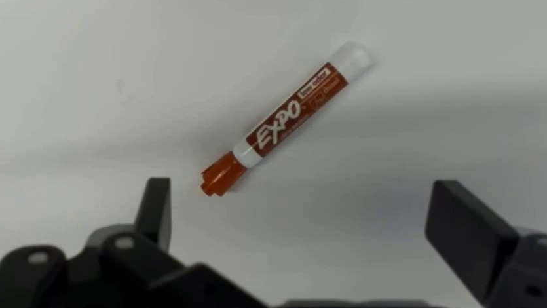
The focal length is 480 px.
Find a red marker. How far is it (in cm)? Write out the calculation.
Location: (350, 61)
Edges: (202, 189), (364, 50)
Apparent size = √((364 − 202)² + (189 − 50)²) = 213 px
Real size ≈ 12.4 cm
Distance from the camera = focal length × real size ÷ apparent size = 480 × 12.4 ÷ 213 = 27.9 cm
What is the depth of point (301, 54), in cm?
28.0
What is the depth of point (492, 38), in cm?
28.3
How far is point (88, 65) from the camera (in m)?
0.28
